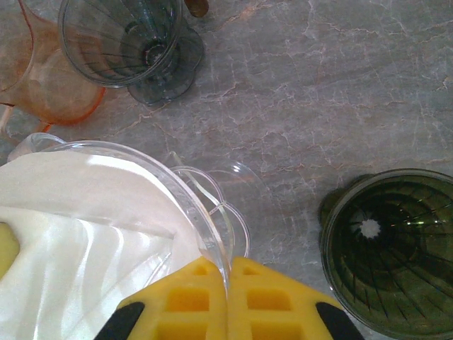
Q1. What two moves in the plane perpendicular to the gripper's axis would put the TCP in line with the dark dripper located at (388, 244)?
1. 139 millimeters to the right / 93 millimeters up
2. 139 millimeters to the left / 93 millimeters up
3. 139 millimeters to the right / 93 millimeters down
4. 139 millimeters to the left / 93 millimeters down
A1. 3

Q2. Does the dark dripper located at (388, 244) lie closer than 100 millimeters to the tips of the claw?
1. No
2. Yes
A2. 1

